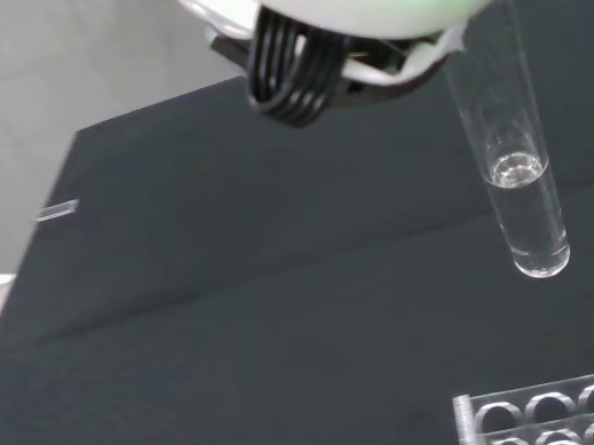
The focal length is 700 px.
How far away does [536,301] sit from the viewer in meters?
0.440

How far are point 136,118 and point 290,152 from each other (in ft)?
0.789

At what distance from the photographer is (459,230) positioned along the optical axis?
19.93 inches

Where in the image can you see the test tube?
(519,188)

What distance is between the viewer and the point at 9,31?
1.193 m

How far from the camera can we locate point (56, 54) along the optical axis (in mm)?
1217

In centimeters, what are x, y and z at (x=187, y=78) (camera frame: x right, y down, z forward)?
(-19.1, -25.2, 123.2)

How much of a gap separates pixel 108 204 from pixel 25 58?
2.140 feet

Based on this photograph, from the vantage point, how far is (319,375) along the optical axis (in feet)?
1.505

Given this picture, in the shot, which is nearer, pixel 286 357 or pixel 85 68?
pixel 286 357

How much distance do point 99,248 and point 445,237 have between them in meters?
0.324

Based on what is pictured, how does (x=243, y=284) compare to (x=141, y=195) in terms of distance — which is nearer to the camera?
(x=243, y=284)

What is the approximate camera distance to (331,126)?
0.659 meters

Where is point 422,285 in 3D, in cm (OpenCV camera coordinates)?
(8.7, 4.4, 48.2)

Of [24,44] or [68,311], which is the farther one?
[24,44]

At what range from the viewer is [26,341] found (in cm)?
59.2

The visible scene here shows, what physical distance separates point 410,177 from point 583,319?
194 millimetres

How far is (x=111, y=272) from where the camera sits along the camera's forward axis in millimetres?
619
